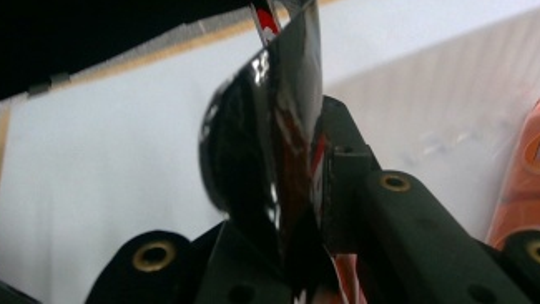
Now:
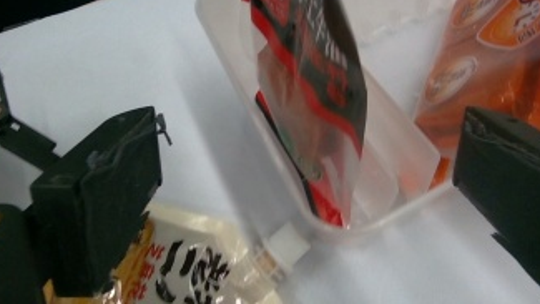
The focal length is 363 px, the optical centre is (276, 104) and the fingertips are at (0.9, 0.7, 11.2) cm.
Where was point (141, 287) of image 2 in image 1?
out of view
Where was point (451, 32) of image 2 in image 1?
[522, 171]
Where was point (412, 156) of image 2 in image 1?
out of view
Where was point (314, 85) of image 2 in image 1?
out of view
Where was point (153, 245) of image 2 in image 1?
out of view
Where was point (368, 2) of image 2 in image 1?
[421, 122]
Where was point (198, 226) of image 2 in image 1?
out of view
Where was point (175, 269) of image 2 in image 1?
out of view
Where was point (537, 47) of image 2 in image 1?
out of view
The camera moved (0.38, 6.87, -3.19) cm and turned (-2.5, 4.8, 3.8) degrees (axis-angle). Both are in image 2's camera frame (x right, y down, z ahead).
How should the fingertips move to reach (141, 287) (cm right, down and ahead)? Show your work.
Same point in image 1: out of view, so can't triangulate
Depth by eye: about 17.8 cm
Right of the camera = (x - centre x) * depth / focal length = (141 - 276) * 17.8 / 363 = -6.6 cm
Down from the camera = (y - centre y) * depth / focal length = (287 - 104) * 17.8 / 363 = 9.0 cm
From the fingertips = (right, down, depth) - fingertips = (-6.6, 9.0, 17.8) - (0.9, 0.7, 11.2) = (-7.5, 8.3, 6.6) cm
Would the fingertips close on that exact spot? no
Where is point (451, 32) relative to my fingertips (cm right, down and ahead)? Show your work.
Same point in image 1: (522, 171)
Lens distortion: small
Corrected for the turn = (522, 171) rotated by (2.5, -4.8, -3.8) degrees = (482, 137)
Parallax in y = 137 - 32 = 105 px
Pixels from centre = 137 - 104 = 33 px
Depth = (focal length * move down - pixels from centre * move ahead) / parallax = (363 * 6.87 - 33 * (-3.19)) / 105 = (2493.81 - (-105.27)) / 105 = 2599.08 / 105 = 24.8 cm
Right of the camera = (x - centre x) * depth / focal length = (451 - 276) * 24.8 / 363 = 12.0 cm
Down from the camera = (y - centre y) * depth / focal length = (32 - 104) * 24.8 / 363 = -4.9 cm
From the fingertips = (right, down, depth) - fingertips = (12.0, -4.9, 24.8) - (0.9, 0.7, 11.2) = (11.1, -5.6, 13.6) cm
Would the fingertips close on that exact spot? no
